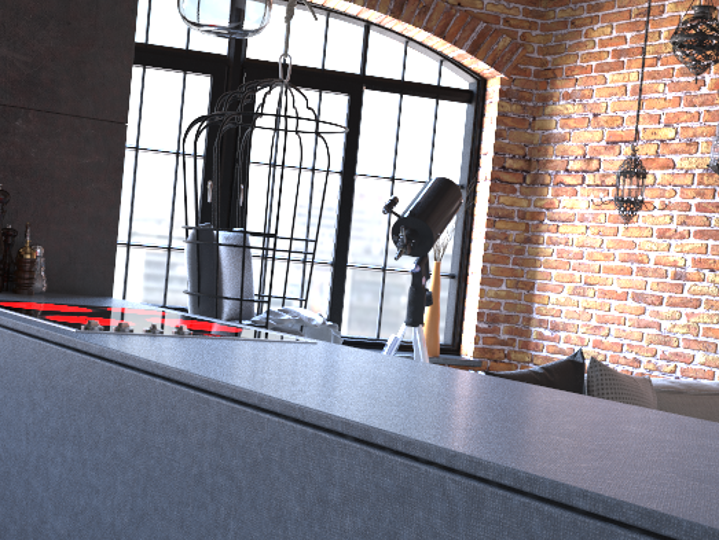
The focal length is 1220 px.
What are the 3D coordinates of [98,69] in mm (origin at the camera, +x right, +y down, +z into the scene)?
(-736, -565, 3482)

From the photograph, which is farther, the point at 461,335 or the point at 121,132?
the point at 461,335

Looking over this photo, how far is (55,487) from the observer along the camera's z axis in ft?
6.84

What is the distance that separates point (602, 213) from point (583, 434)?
5.13 m

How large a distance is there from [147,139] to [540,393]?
42823mm

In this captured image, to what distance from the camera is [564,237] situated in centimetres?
664

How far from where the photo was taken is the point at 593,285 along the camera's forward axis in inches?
253

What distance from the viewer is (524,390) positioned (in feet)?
6.13

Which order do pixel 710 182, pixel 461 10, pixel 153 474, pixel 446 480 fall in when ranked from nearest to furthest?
pixel 446 480 → pixel 153 474 → pixel 710 182 → pixel 461 10

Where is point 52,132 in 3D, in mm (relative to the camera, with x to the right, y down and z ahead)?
(-850, -380, 3421)

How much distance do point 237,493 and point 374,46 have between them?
43.7 m

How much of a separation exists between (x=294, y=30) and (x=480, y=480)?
44130 mm

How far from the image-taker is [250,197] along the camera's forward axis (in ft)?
145

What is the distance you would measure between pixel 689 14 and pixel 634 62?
401mm

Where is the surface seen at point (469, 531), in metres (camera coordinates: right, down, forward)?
(0.10, 0.25, 1.15)

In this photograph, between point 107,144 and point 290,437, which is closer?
point 290,437

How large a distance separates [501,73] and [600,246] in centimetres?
115

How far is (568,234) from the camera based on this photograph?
6.62m

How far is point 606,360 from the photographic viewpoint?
20.7ft

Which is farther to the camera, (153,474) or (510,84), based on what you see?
(510,84)

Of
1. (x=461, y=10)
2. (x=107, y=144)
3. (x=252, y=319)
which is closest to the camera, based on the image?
(x=107, y=144)

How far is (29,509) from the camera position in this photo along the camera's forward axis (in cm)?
219

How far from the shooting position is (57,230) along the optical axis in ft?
11.3
